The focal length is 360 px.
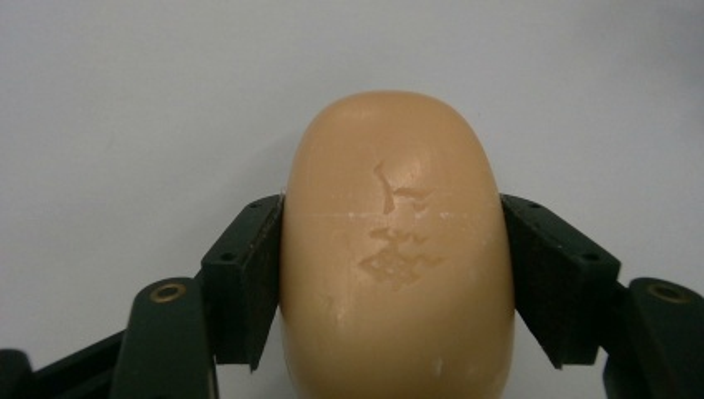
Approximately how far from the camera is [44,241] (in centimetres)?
13.7

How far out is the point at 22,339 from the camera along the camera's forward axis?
0.400 ft

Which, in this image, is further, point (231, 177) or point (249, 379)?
point (231, 177)

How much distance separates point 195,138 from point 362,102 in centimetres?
9.9

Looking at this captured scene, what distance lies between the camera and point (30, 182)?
14.9cm

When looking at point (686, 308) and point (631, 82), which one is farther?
point (631, 82)

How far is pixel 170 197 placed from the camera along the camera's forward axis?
0.15 metres

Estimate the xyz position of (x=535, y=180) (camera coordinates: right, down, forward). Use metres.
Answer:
(0.076, -0.008, 0.150)

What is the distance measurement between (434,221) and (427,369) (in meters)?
0.03

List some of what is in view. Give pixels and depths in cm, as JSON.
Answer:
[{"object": "peach-orange soap bar", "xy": [396, 250], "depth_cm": 7.0}]

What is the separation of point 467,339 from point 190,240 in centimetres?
11.0

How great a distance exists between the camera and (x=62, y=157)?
154mm

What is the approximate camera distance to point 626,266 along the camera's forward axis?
0.438 feet

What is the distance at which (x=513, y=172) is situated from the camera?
0.15 metres

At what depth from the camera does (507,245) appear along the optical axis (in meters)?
0.08

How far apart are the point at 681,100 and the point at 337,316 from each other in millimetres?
200

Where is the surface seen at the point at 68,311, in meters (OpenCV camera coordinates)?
(-0.100, 0.039, 0.126)

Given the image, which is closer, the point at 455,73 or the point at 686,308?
the point at 686,308
